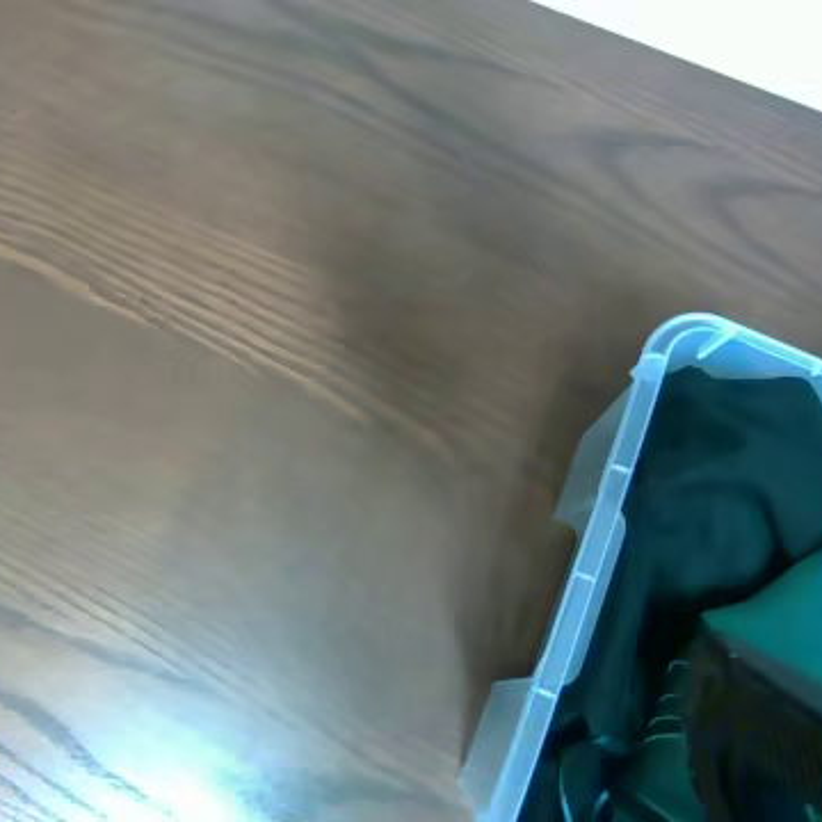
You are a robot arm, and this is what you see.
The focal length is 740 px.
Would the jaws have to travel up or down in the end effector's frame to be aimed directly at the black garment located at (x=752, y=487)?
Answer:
Go down.
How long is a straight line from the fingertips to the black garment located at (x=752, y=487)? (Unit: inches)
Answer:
Looks like 12.7in.
